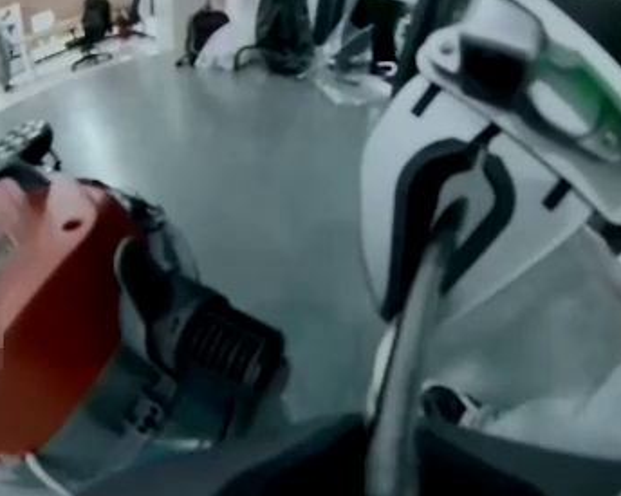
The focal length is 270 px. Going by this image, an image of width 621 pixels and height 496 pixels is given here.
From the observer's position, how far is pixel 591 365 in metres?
0.47

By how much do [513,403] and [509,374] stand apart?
0.07 m

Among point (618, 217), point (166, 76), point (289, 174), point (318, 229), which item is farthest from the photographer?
point (166, 76)

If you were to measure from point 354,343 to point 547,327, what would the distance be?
0.56m

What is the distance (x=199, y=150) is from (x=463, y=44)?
39.86 inches

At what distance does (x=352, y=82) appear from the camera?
4.866 feet

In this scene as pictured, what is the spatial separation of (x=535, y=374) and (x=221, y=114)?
1.44m

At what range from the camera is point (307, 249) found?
0.67 m

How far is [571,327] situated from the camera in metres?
0.55

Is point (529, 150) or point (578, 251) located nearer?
point (529, 150)

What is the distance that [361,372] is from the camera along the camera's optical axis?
474mm

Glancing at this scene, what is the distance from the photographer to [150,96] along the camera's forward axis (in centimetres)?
128.4

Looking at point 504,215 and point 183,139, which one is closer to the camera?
point 504,215

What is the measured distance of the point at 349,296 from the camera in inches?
23.10

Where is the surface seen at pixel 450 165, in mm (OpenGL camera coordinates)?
(64, 41, -116)

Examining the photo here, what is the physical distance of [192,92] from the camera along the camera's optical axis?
4.305ft

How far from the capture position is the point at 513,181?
0.320 feet

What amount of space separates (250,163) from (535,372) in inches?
40.53

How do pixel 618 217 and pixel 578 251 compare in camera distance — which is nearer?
pixel 618 217

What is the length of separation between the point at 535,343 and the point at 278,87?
63.13 inches

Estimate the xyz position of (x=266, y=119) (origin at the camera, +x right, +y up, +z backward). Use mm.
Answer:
(-197, 540, -1133)

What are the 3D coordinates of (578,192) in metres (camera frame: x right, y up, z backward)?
(0.113, 0.029, -0.083)

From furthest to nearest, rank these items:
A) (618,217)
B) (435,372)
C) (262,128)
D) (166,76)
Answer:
(166,76) → (262,128) → (435,372) → (618,217)
